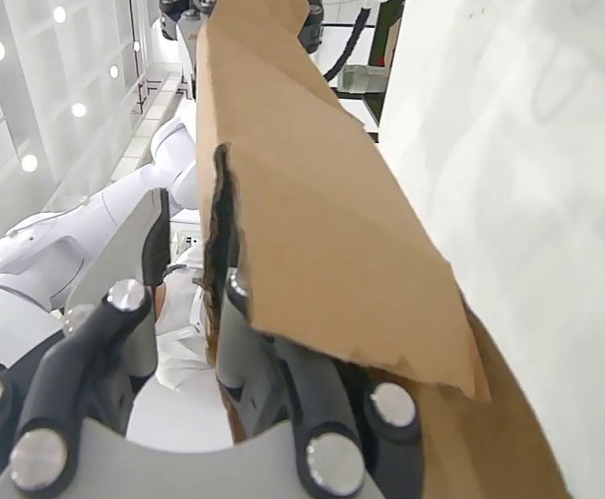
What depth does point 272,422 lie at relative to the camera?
3.07 inches

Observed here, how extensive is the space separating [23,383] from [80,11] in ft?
21.904

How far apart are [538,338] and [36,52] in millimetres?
5771

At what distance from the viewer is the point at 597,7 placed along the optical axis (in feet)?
0.814

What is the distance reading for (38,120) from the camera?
171.46 inches

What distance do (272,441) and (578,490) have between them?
30.4 centimetres

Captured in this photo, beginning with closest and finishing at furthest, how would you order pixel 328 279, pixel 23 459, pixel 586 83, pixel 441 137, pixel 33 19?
1. pixel 23 459
2. pixel 328 279
3. pixel 586 83
4. pixel 441 137
5. pixel 33 19

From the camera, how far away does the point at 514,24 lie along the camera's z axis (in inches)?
12.82

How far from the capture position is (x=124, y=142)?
6.219 m

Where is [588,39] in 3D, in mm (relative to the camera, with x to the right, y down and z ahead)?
(181, -132, 260)

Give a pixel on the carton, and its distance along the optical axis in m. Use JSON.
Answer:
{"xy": [316, 217], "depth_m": 0.101}

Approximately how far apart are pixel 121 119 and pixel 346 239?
708.4 cm

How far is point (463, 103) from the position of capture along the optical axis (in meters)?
0.415

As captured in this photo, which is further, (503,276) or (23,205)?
(23,205)

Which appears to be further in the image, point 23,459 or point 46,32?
point 46,32

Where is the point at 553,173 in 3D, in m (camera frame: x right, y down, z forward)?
(0.173, -0.054, 0.304)

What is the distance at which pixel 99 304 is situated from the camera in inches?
3.09

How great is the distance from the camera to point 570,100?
0.281 metres
